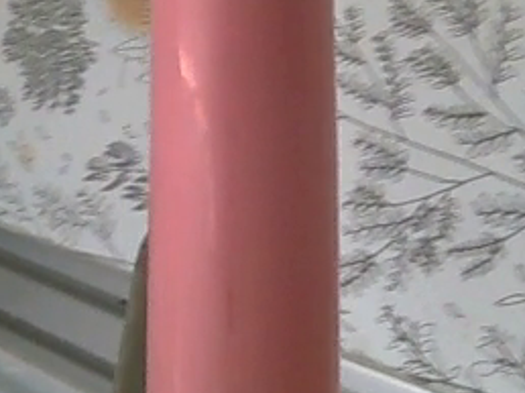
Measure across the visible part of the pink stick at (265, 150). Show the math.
Real size ≈ 1.4 cm
Endpoints: (153, 150), (334, 150)
Size in the image = 334 − 153 = 181 px
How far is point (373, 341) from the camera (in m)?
0.250
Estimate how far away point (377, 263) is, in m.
0.246
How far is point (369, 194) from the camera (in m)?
0.246
